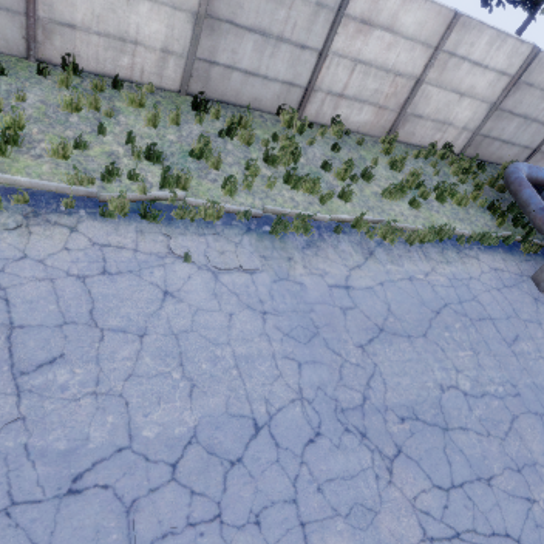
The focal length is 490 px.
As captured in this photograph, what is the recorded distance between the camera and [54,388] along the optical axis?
6699 mm

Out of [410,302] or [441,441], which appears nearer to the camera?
[441,441]

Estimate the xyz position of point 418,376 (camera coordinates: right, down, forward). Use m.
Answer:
(2.71, 1.93, 8.70)

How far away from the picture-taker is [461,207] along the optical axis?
526 inches

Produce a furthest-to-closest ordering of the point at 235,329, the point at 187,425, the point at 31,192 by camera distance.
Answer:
the point at 31,192 → the point at 235,329 → the point at 187,425

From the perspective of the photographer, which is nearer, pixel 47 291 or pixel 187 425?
pixel 187 425

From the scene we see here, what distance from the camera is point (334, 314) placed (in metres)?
9.07

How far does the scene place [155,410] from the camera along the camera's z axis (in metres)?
6.87

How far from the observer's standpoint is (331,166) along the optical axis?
12053 millimetres

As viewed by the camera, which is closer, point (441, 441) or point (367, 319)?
point (441, 441)

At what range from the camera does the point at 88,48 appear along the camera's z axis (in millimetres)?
11056

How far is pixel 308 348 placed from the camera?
8.35m

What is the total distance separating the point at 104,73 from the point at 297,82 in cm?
426

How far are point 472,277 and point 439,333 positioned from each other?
246 cm

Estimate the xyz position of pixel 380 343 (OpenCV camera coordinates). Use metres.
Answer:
(2.06, 1.35, 8.94)

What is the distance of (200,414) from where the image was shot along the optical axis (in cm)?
700

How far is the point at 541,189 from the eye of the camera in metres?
15.0

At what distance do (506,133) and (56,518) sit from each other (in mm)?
15355

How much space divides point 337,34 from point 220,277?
6.75 m

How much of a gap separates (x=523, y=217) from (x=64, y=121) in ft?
38.7

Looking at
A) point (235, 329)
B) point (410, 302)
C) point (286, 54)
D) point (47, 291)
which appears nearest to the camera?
point (47, 291)

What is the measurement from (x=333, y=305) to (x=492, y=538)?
4716 mm

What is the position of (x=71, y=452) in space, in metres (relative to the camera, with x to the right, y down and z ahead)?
(-2.31, 2.16, 6.23)
